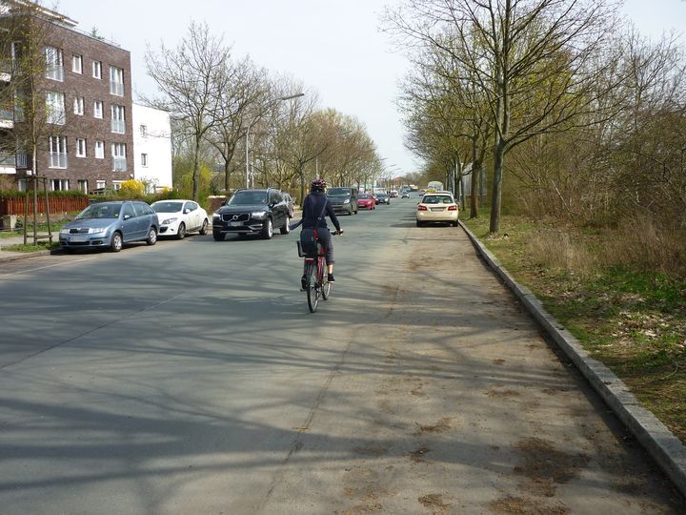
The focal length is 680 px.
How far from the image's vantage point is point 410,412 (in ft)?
17.1

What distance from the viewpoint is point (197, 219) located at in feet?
87.2

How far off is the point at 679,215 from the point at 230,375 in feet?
30.1

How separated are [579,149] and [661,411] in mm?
19228

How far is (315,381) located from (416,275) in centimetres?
804

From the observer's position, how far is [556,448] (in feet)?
14.8

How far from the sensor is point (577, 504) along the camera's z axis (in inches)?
145

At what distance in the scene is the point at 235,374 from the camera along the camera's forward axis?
6262mm

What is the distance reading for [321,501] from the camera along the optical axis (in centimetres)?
369

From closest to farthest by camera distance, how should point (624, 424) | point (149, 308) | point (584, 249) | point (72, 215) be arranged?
1. point (624, 424)
2. point (149, 308)
3. point (584, 249)
4. point (72, 215)

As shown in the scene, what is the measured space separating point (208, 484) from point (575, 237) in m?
16.9

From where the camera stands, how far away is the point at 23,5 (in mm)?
20969

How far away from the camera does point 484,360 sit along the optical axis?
6.88 meters

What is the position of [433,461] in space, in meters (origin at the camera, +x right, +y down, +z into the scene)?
(0.57, 1.27, 4.25)

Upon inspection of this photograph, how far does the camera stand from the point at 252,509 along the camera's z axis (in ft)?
11.7

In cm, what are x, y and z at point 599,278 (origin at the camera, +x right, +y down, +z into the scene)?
(427, 34, 1129)

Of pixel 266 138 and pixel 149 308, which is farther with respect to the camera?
pixel 266 138

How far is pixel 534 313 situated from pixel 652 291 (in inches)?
77.8

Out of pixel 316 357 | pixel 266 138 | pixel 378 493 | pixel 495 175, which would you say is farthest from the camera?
pixel 266 138

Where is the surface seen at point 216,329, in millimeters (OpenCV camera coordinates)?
(-1552, 884, 8352)

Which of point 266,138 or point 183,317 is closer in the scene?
point 183,317

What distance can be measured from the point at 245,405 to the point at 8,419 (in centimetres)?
174

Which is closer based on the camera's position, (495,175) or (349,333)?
(349,333)
